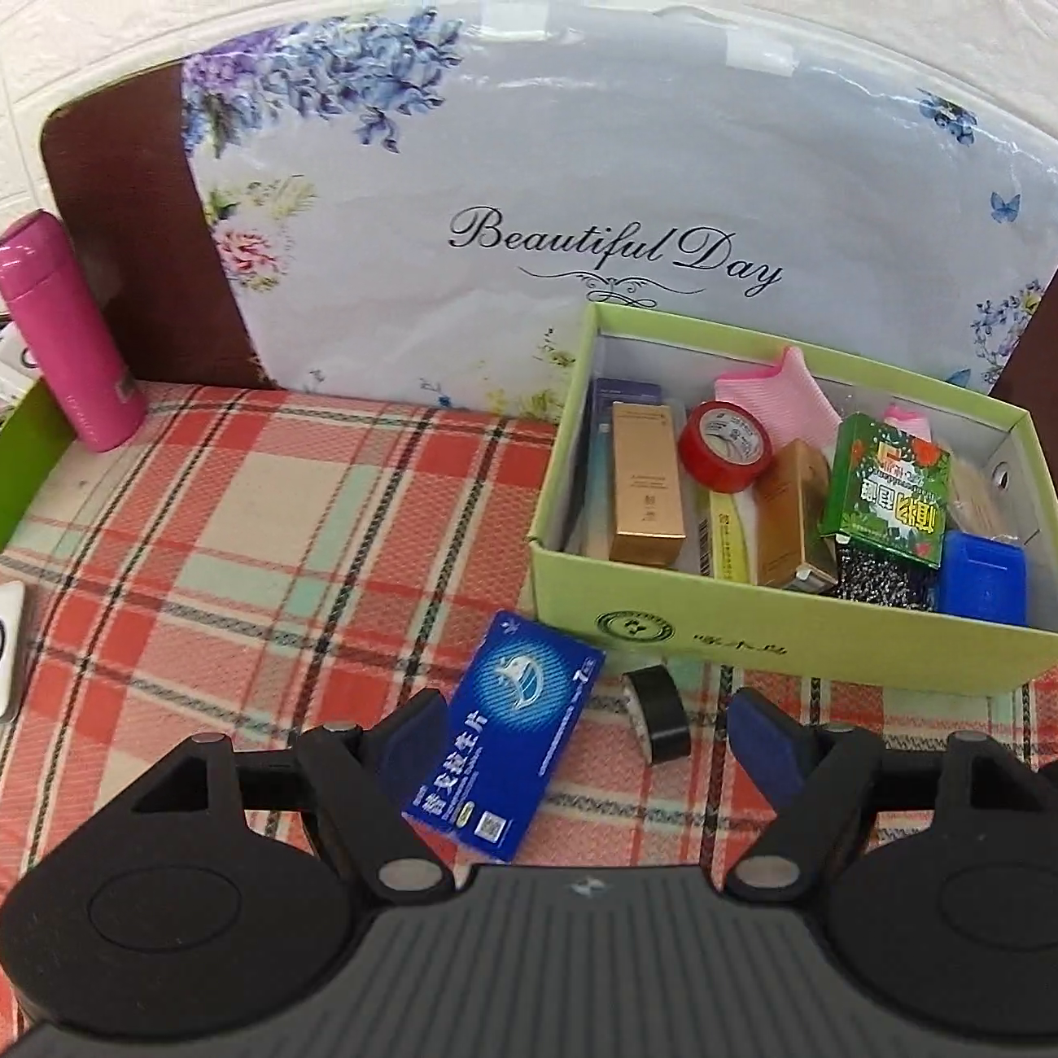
> Which half, top or bottom, does the red tape roll at (724, 446) occupy after the frame is given a three-quarter turn anticlockwise?
bottom
> If someone accidentally deleted half the image and the red tape roll at (724, 446) survived, which half went, right or left?
left
> If a level laser beam moves upward across the image from its bottom, which of the red tape roll at (724, 446) or the black tape roll at (652, 699) does it cross first?
the black tape roll
